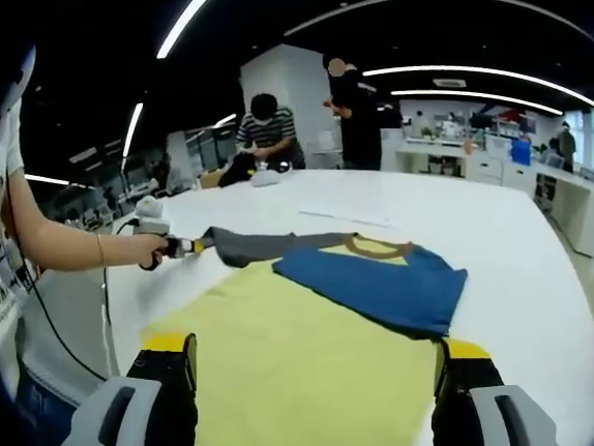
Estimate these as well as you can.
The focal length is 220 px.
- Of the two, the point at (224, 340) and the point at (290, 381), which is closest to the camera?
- The point at (290, 381), by the look of it.
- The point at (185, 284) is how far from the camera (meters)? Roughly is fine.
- Maybe 0.37 meters.
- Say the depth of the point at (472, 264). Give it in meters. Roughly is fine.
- 0.27 meters.
